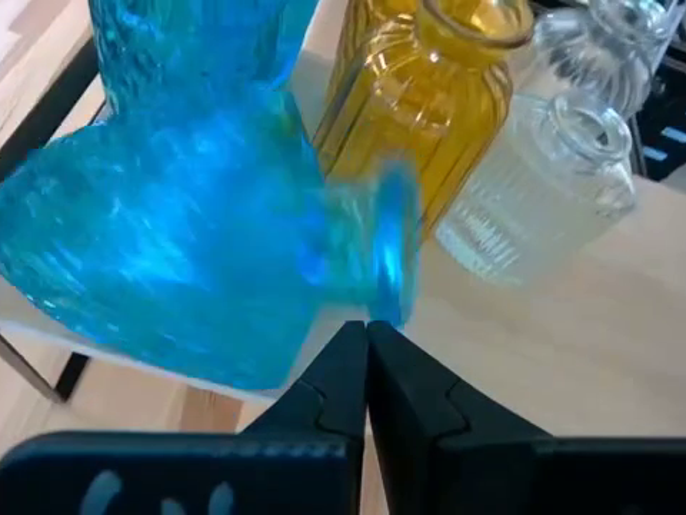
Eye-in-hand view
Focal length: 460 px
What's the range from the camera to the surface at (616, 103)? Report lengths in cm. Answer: about 19.1 centimeters
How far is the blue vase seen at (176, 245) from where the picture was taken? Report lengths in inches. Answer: about 4.7 inches
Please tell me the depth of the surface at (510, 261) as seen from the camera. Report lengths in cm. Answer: about 21.2 centimeters
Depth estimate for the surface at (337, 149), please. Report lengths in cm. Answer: about 17.6 centimeters
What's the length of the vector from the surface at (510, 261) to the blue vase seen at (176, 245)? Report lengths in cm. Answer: about 15.2 centimeters
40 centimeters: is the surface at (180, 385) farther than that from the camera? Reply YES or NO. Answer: NO
